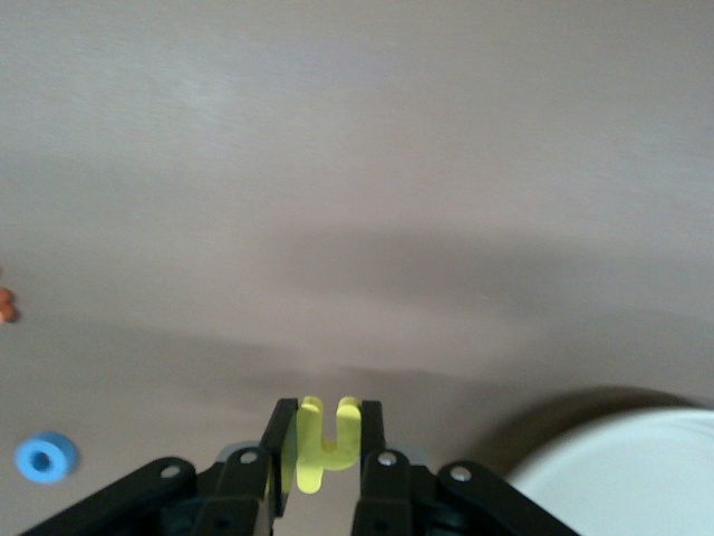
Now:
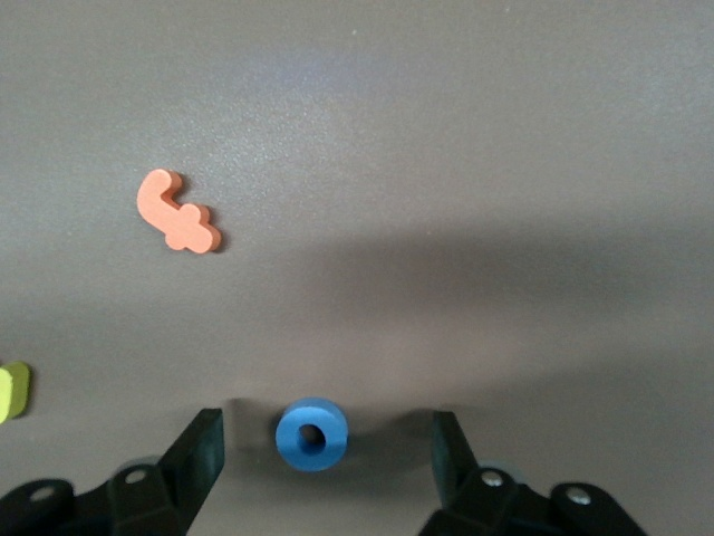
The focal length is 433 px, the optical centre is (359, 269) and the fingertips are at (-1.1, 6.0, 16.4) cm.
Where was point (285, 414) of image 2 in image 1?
[24, 442]
